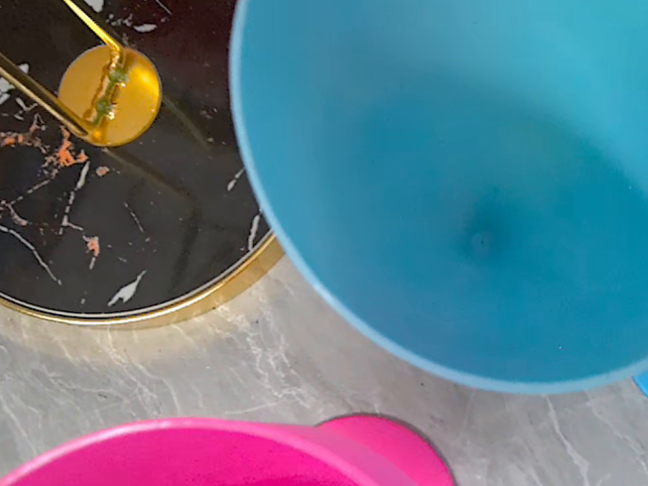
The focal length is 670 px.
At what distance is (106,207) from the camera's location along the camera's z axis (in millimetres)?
262

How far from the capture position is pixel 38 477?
10.5 centimetres

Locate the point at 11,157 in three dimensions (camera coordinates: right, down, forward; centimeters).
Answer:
(-10.4, -2.7, 27.3)

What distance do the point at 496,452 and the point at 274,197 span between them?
0.176m

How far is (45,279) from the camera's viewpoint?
0.857 feet

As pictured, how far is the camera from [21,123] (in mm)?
275

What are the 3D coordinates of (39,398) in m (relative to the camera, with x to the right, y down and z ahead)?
(-0.099, 0.054, 0.275)

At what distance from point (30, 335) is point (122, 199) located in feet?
0.204

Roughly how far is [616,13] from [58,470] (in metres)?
0.121

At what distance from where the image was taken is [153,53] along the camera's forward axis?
27.1 centimetres

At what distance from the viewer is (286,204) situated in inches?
4.05

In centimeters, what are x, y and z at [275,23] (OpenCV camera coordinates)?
(-0.6, -3.1, 11.0)

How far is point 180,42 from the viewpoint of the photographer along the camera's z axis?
0.887ft

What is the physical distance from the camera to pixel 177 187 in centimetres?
25.9

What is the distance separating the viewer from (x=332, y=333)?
259mm
